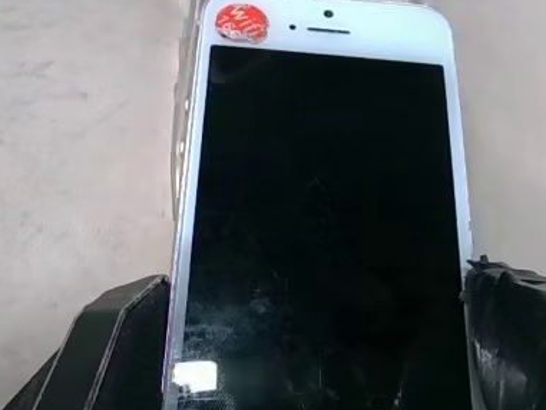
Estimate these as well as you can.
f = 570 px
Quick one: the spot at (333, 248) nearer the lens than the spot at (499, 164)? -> yes
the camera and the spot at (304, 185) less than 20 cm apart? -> yes
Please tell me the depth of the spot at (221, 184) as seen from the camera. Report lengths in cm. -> 10.4 cm
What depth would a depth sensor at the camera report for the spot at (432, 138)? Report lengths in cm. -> 11.5 cm
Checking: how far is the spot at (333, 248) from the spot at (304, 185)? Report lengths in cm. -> 1.3 cm
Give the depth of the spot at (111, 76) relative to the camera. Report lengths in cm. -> 12.0 cm
